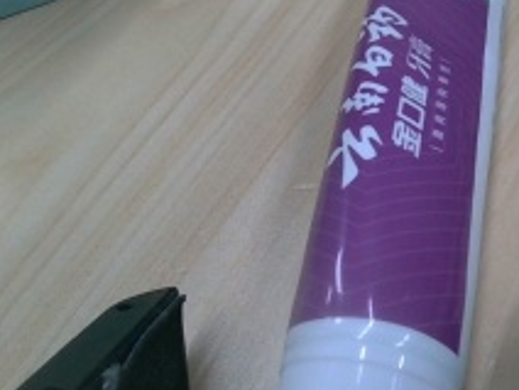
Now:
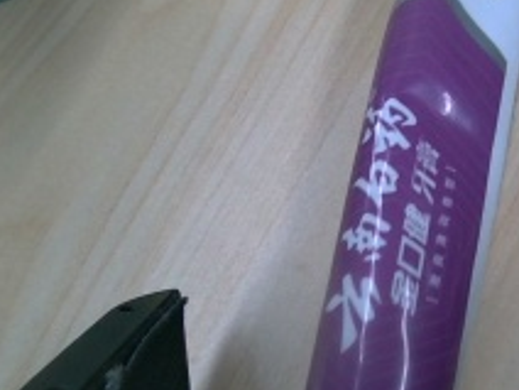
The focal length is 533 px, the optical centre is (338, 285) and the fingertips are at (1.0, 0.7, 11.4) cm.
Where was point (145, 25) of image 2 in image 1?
[161, 18]
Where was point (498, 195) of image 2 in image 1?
[496, 87]
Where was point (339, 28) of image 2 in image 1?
[335, 12]
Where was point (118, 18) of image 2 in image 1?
[138, 13]
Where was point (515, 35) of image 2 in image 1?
out of view
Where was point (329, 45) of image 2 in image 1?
[326, 24]
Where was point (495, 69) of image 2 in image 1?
[479, 0]
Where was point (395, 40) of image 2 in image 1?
out of view
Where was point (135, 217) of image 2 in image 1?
[137, 152]
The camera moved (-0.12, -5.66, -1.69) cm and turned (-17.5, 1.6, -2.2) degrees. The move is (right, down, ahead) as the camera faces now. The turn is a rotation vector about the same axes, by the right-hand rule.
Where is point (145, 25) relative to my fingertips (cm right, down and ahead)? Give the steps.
Same point in image 1: (161, 18)
Lens distortion: small
Corrected for the turn = (161, 18) rotated by (17.5, -1.6, 2.2) degrees = (114, -246)
Shift in y = -246 − 25 = -271 px
Pixels from centre = -246 − 285 = -531 px
Depth = (focal length × move down − pixels from centre × move ahead) / shift = (533 × (-5.66) − (-531) × (-1.69)) / (-271) = (-3016.78 − 897.39) / (-271) = -3914.17 / (-271) = 14.4 cm
Right of the camera = (x − centre x) × depth / focal length = (145 − 338) × 14.4 / 533 = -5.2 cm
Down from the camera = (y − centre y) × depth / focal length = (25 − 285) × 14.4 / 533 = -7.0 cm
From the fingertips = (right, down, depth) − fingertips = (-5.2, -7.0, 14.4) − (1.0, 0.7, 11.4) = (-6.2, -7.7, 3.0) cm
Is that point where the fingertips would close? no
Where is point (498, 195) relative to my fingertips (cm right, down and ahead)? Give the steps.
Same point in image 1: (496, 87)
Lens distortion: small
Corrected for the turn = (496, 87) rotated by (17.5, -1.6, 2.2) degrees = (520, -119)
Shift in y = -119 − 195 = -314 px
Pixels from centre = -119 − 285 = -404 px
Depth = (focal length × move down − pixels from centre × move ahead) / shift = (533 × (-5.66) − (-404) × (-1.69)) / (-314) = (-3016.78 − 682.76) / (-314) = -3699.54 / (-314) = 11.8 cm
Right of the camera = (x − centre x) × depth / focal length = (498 − 338) × 11.8 / 533 = 3.5 cm
Down from the camera = (y − centre y) × depth / focal length = (195 − 285) × 11.8 / 533 = -2.0 cm
From the fingertips = (right, down, depth) − fingertips = (3.5, -2.0, 11.8) − (1.0, 0.7, 11.4) = (2.5, -2.7, 0.4) cm
Is that point where the fingertips would close? no
